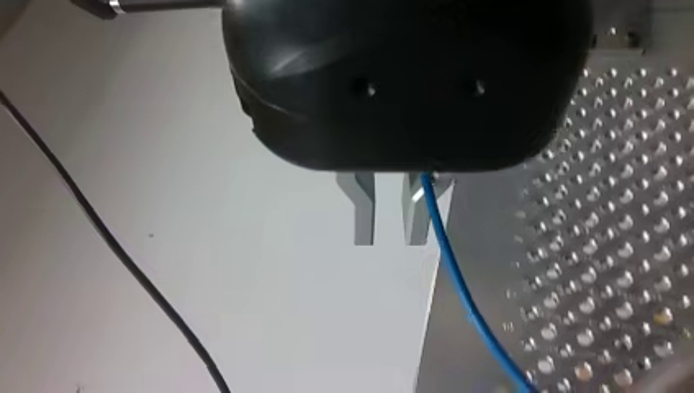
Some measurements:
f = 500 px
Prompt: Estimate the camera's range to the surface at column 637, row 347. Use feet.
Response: 0.9

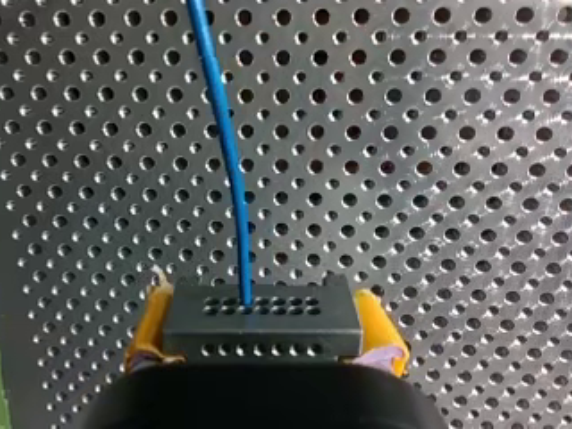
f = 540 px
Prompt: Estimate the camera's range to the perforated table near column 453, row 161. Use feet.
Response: 1.0

